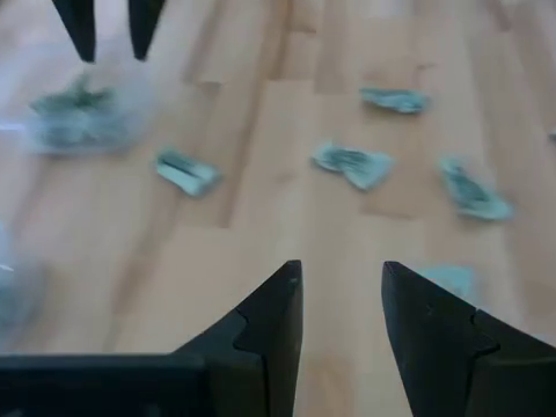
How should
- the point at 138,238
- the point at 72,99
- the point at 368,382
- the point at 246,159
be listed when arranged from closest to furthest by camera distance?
the point at 368,382, the point at 138,238, the point at 246,159, the point at 72,99

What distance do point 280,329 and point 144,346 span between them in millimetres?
185

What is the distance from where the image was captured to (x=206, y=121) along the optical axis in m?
0.33

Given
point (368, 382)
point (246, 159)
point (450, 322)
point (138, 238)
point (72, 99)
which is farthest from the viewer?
point (72, 99)

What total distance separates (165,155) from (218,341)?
25.2 centimetres

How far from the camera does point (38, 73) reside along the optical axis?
1.337 ft

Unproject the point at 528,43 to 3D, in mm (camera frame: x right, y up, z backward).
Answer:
(222, 147, -313)

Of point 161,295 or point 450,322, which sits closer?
point 450,322

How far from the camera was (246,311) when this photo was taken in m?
0.07

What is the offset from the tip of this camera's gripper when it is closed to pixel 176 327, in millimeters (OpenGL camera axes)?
(-79, -51, -120)

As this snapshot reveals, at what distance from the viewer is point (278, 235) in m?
0.25

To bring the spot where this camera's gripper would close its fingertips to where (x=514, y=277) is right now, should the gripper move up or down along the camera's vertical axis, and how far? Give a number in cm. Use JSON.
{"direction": "down", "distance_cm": 2.0}

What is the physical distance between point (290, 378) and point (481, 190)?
8.12 inches

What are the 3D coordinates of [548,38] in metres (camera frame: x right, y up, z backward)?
(0.240, 0.151, -0.312)

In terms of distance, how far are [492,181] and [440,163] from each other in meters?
0.04

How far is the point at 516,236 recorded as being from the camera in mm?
219

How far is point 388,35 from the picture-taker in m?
0.35

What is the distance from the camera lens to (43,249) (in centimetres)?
27.9

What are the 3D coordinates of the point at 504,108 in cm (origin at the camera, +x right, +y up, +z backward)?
(17.6, 7.8, -27.7)

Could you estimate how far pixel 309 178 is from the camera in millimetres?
272

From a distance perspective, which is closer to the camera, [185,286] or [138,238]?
[185,286]

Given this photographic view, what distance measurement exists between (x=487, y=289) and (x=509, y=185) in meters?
0.08

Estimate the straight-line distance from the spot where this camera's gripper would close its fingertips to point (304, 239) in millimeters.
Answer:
137

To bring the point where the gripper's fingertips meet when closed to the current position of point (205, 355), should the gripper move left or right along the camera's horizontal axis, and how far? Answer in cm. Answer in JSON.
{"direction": "left", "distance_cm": 3.0}

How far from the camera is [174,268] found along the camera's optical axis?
252 mm

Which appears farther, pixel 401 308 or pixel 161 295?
pixel 161 295

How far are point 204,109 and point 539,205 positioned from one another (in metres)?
0.27
